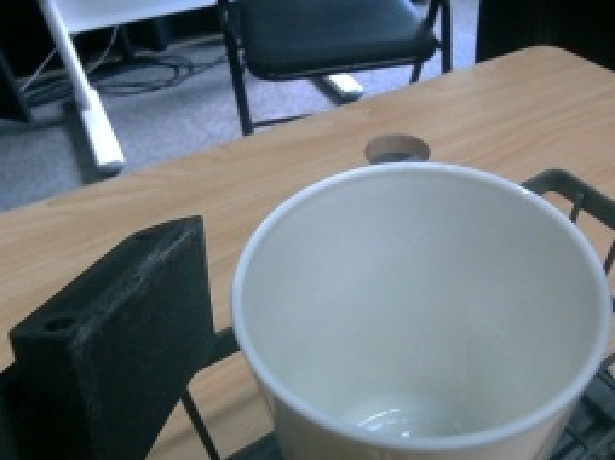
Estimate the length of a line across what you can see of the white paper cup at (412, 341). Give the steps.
Actual size ≈ 6.1 cm
Endpoints: (238, 341), (608, 341)
Apparent size = 608 − 238 = 370 px
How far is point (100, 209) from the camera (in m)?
0.34
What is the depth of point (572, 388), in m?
0.08
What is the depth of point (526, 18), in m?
1.22
